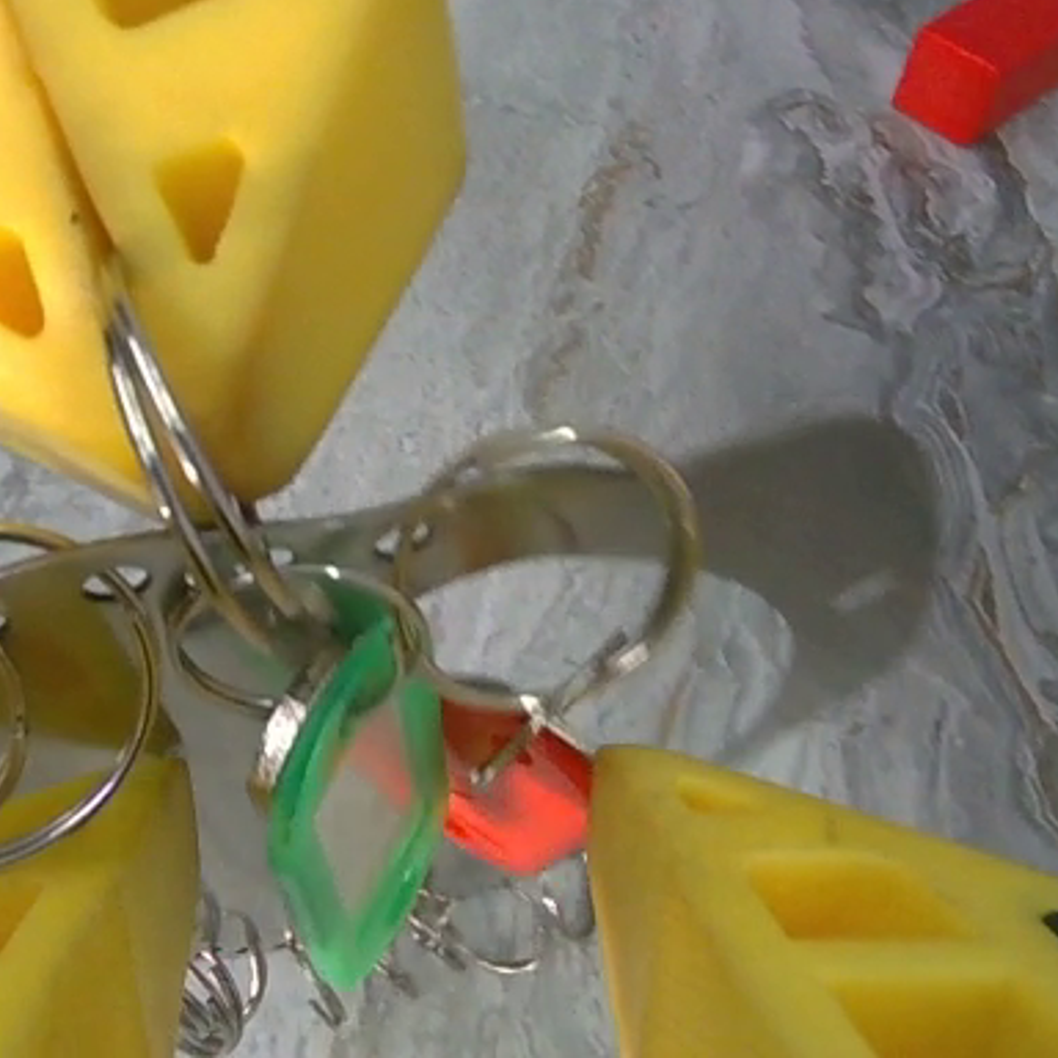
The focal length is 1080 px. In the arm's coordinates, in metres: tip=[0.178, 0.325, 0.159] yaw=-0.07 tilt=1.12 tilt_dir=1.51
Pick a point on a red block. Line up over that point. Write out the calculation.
Red block: pixel (987, 59)
Spot straight below the gripper: (422, 1047)
Gap right in the picture ≈ 0.177 m
Gap up in the picture ≈ 0.243 m
Picture right, in the arm's axes = (cos(yaw), sin(yaw)) = (cos(-0.07), sin(-0.07)) = (0.998, -0.070)
Picture up, in the arm's axes = (-sin(yaw), cos(yaw)) = (0.070, 0.998)
Move = gap right * picture right + gap up * picture up = 0.177 * (0.998, -0.070) + 0.243 * (0.070, 0.998) = (0.194, 0.230) m
Goal = tip + move = (0.178, 0.325) + (0.194, 0.230) = (0.372, 0.555) m
Length of the move = sqrt(0.194^2 + 0.230^2) = 0.301 m
Lined up to begin with (within 0.02 m)? 0.301 >= 0.02, so no
